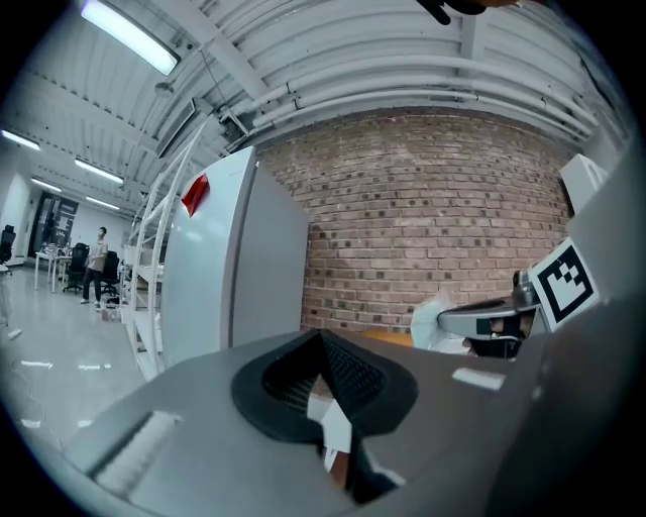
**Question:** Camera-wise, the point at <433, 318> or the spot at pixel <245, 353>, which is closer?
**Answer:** Looks like the spot at pixel <245, 353>.

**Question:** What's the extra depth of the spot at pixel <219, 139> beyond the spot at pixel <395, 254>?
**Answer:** I'd say 554 mm.

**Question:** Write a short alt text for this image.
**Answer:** Fisheye view past a dark gripper toward a brick wall and an open workspace with a person standing in it.

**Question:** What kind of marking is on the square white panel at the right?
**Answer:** A black-and-white blocky fiducial marker

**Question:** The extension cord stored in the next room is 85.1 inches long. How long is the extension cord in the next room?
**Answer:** The extension cord is 85.1 inches long.

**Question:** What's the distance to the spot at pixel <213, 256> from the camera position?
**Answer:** Close to 384 mm.

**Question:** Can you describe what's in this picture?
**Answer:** A wide-angle view from a robot's gripper shows a brick wall, a pale refrigerator-like cabinet with something red on it, a white ladder-like frame, and a large room on the left where a person stands near desks and chairs.

